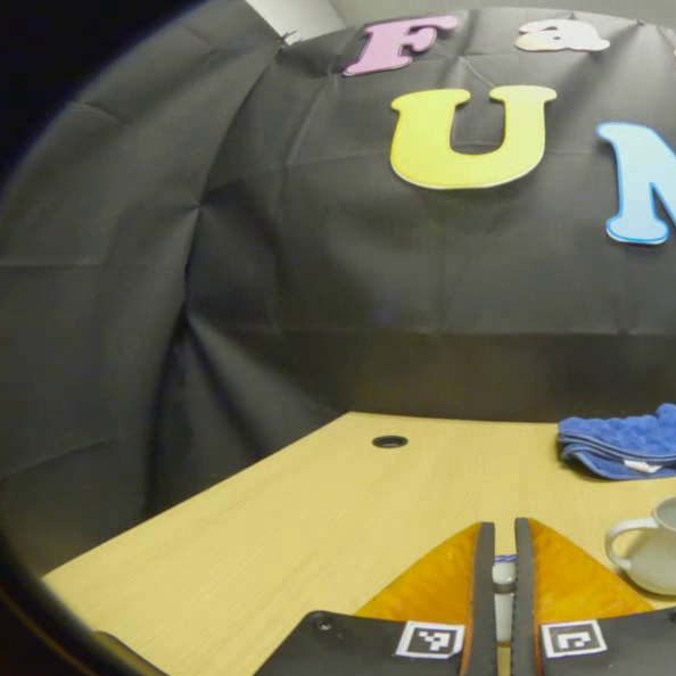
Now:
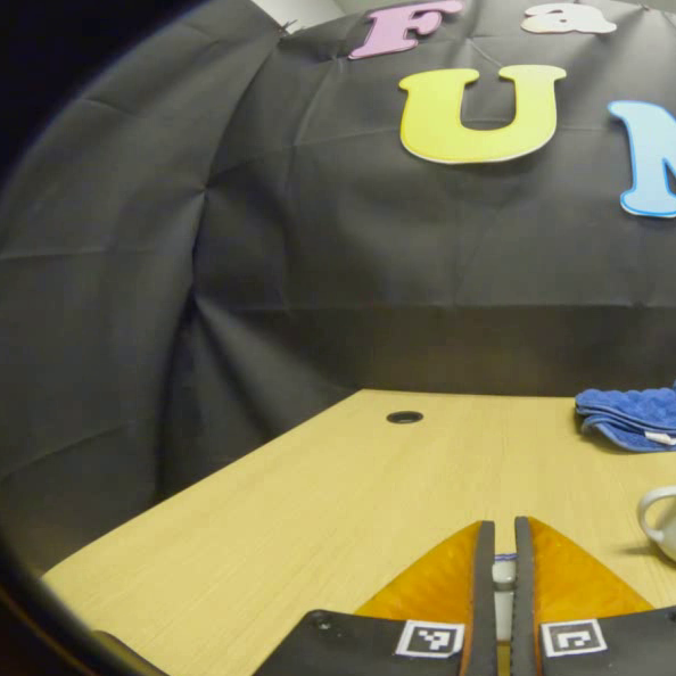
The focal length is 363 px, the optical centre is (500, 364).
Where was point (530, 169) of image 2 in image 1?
[518, 194]
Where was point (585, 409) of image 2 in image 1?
[566, 437]
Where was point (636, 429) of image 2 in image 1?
[615, 457]
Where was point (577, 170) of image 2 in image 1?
[565, 195]
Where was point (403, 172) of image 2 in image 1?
[392, 195]
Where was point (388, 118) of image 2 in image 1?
[380, 140]
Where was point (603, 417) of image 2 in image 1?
[583, 445]
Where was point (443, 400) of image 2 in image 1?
[427, 424]
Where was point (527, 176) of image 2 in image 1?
[514, 202]
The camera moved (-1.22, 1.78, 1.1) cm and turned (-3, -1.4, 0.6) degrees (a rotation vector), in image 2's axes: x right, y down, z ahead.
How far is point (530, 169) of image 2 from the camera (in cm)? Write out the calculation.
In image 1: (518, 194)
Lens distortion: too large to triangulate
Depth by eye ≈ 57.6 cm
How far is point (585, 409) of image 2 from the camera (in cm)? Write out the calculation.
In image 1: (566, 437)
Lens distortion: too large to triangulate
Depth by eye ≈ 48.8 cm
